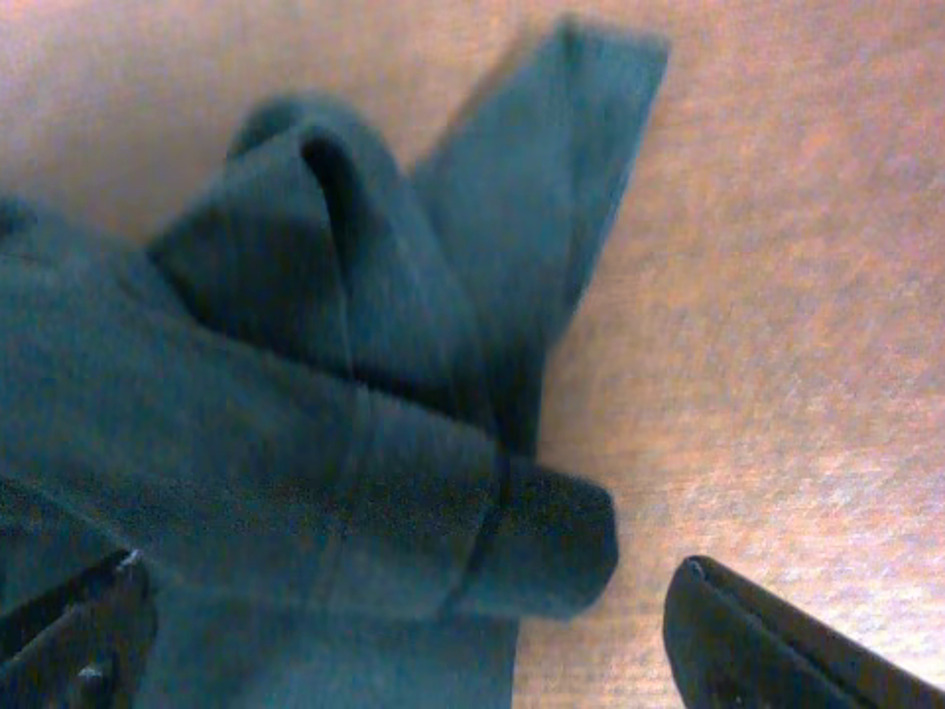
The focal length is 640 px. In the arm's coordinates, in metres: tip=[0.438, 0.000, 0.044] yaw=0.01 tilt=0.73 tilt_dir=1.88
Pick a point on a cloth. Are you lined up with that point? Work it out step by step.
Cloth: pixel (365, 513)
Spot straight below the gripper: (459, 568)
Offset right in the image ≈ -0.020 m
Offset up in the image ≈ 0.011 m
Image right, in the arm's axes = (cos(yaw), sin(yaw)) = (cos(0.01), sin(0.01)) = (1.000, 0.010)
Image up, in the arm's axes = (-sin(yaw), cos(yaw)) = (-0.010, 1.000)
Move = offset right × image right + offset up × image up = -0.020 × (1.000, 0.010) + 0.011 × (-0.010, 1.000) = (-0.020, 0.011) m
New position = tip + move = (0.438, 0.000) + (-0.020, 0.011) = (0.418, 0.011) m
Distance to move = √((-0.020)² + 0.011²) = 0.023 m
Lined up (within 0.02 m)? 0.023 ≥ 0.02, so no
